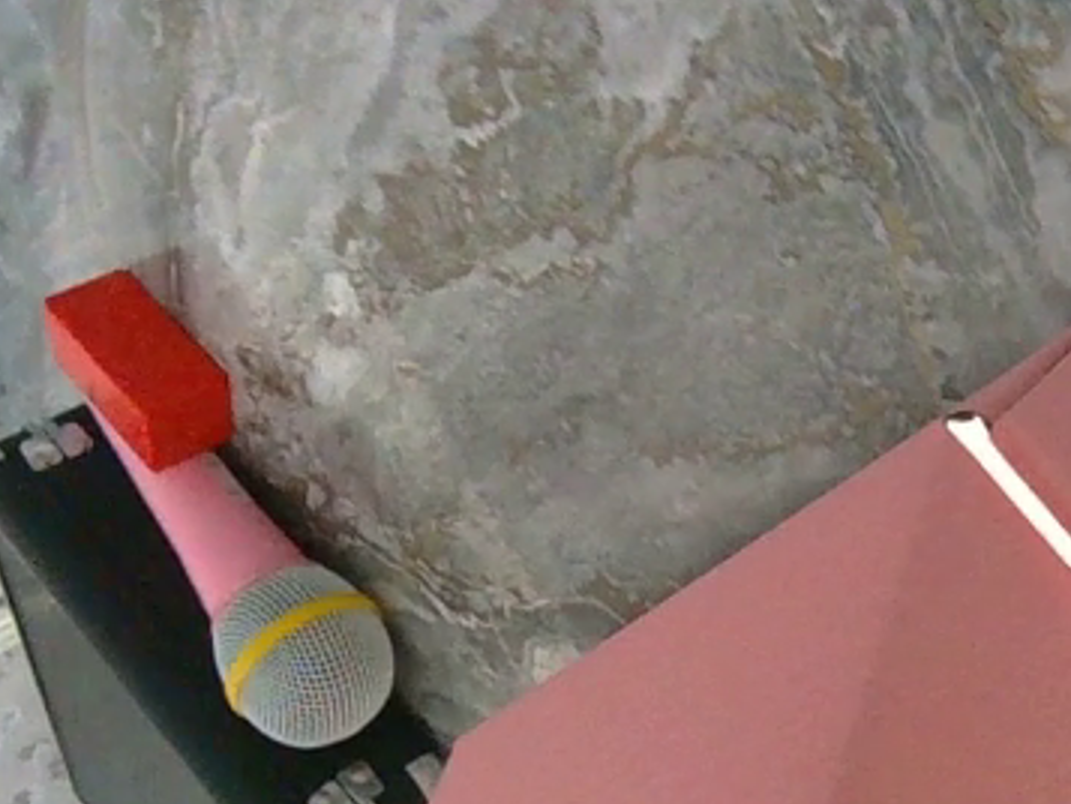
(1) Reading the photo row by row from the bottom, which of the red block @ (160, 391) or the pink microphone would you reach first?
Solution: the pink microphone
(2) If the pink microphone were slid straight up to the top edge of the photo, would it still be in the left half?
Solution: yes
